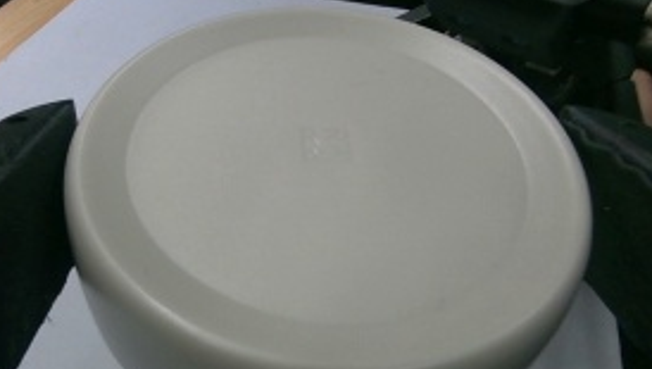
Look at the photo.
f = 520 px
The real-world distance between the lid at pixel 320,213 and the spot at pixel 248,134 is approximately 1.9 cm.
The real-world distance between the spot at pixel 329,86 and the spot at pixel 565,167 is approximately 4.0 cm.
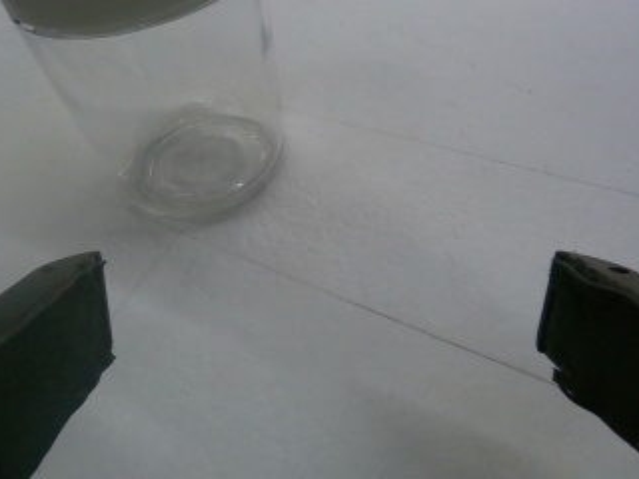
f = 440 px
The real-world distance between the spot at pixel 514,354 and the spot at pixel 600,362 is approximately 7.6 cm.
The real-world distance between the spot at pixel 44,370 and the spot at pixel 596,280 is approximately 9.4 cm.
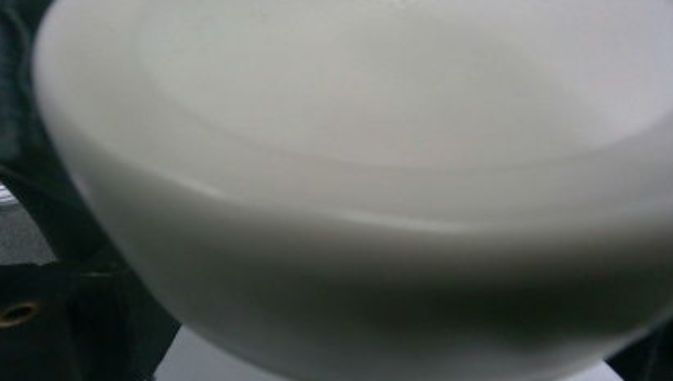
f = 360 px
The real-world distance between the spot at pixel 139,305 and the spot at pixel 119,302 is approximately 0.5 cm.
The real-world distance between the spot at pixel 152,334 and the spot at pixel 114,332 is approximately 0.8 cm.
